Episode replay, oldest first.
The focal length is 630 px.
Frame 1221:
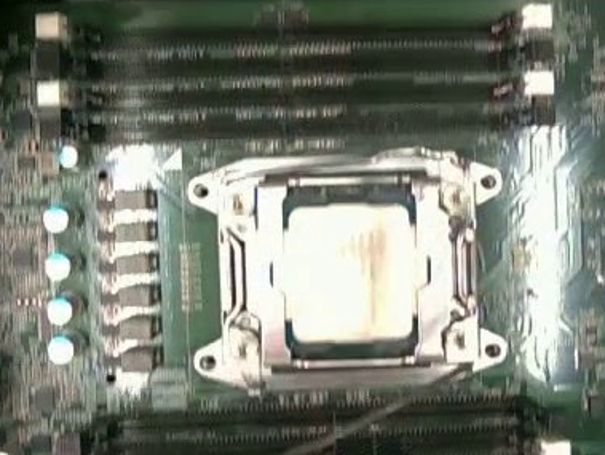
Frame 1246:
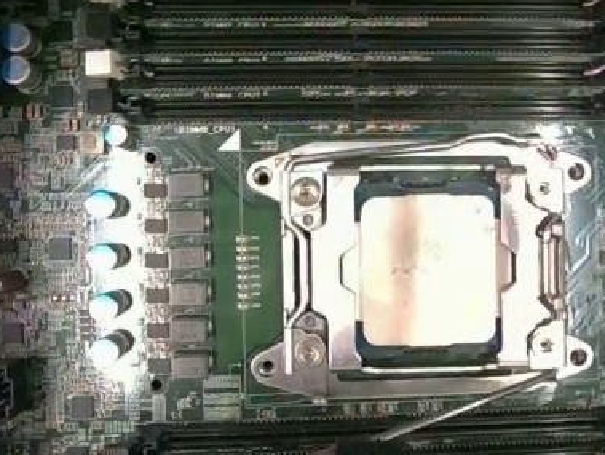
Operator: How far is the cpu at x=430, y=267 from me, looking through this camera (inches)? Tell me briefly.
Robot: Roughly 7.2 in.
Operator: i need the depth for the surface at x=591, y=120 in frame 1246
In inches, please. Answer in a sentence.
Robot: The camera is 7.5 in from the surface at x=591, y=120 in frame 1246.
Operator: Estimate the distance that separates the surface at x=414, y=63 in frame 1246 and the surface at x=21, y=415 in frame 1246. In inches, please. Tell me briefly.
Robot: 6.2 in or so.
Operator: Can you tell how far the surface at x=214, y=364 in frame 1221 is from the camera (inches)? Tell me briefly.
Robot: Roughly 8.4 in from the viewpoint.
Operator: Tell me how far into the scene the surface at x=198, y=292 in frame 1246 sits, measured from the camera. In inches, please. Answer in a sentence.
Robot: The camera is 7.2 in from the surface at x=198, y=292 in frame 1246.
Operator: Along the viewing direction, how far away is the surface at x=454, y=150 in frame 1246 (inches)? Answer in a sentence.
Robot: I'd say 7.4 in.
